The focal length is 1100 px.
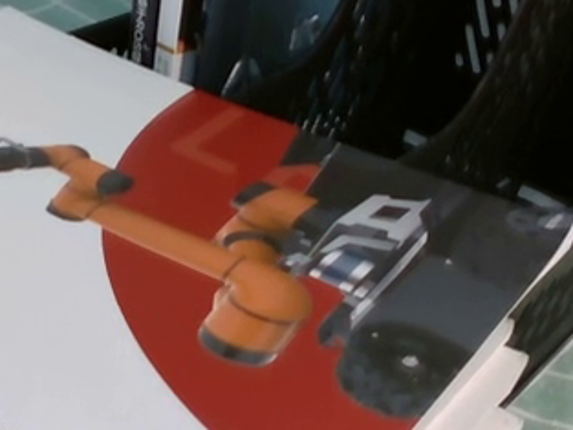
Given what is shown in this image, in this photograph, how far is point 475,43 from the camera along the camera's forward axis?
2.248ft

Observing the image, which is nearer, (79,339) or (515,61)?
(79,339)

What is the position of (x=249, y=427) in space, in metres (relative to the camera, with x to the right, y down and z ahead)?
(-0.010, 0.060, 0.309)

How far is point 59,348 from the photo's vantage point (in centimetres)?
32.5

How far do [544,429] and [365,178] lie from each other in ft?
0.48

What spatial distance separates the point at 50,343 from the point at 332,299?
0.10 meters

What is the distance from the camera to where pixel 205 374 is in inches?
12.81

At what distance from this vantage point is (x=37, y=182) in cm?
41.0

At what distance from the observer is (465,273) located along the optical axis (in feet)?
1.26

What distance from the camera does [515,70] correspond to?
58.5 centimetres

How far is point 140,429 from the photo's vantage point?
0.30m

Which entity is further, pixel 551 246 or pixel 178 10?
pixel 178 10

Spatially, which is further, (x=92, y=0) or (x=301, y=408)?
(x=92, y=0)

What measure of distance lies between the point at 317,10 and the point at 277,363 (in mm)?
305

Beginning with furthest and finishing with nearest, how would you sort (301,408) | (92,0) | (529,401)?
(92,0)
(529,401)
(301,408)

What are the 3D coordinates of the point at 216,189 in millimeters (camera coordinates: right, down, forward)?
(-26, -10, 423)

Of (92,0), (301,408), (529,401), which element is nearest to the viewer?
(301,408)

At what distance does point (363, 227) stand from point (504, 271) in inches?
2.04

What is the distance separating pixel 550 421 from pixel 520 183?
22.3 cm

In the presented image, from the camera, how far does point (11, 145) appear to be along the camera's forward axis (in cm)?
43.2

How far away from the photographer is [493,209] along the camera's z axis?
420 mm

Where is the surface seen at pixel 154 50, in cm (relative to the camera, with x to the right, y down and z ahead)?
(-7.1, -8.9, 60.2)

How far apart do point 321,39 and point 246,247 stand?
20.8 cm
